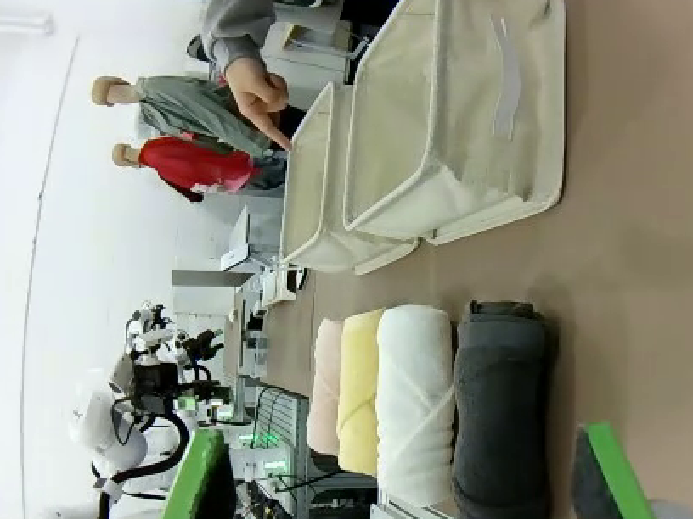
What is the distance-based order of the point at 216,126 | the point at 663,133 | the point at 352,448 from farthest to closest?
the point at 216,126 → the point at 352,448 → the point at 663,133

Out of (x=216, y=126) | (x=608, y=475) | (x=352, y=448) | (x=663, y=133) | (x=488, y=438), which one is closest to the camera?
(x=608, y=475)

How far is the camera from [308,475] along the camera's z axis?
2126 millimetres

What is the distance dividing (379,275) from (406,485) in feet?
1.347

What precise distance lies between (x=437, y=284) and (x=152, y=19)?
569.8 centimetres

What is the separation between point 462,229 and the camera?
666 mm

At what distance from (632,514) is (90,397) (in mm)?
1110

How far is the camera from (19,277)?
16.534 ft

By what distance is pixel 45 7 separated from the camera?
16.607ft

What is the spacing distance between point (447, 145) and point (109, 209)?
18.080ft

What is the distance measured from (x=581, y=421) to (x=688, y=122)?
0.794 feet

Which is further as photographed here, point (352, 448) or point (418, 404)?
point (352, 448)

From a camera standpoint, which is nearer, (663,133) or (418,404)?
(663,133)

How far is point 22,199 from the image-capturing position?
5169 mm

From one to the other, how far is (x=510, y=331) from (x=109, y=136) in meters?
5.790

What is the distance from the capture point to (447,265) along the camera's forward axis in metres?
0.728

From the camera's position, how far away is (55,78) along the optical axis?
5.450 meters

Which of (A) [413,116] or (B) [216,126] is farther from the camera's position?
(B) [216,126]

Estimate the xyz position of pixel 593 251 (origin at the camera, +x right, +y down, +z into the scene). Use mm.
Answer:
(195, -7, 462)

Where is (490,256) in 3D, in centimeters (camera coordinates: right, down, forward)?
(14.9, -0.3, 63.1)

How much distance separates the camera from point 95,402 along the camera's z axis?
1.050m

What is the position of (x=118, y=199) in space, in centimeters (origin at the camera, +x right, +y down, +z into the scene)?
(-214.7, -56.9, 552.3)

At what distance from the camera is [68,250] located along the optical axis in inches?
207.09
